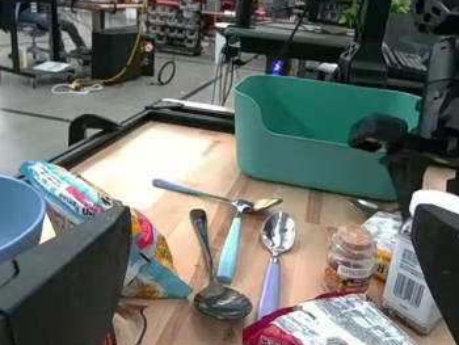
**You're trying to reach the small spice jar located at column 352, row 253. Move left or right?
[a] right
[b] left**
a

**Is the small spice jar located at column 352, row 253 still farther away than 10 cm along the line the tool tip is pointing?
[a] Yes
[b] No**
a

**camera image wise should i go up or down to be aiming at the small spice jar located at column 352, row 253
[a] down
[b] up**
a

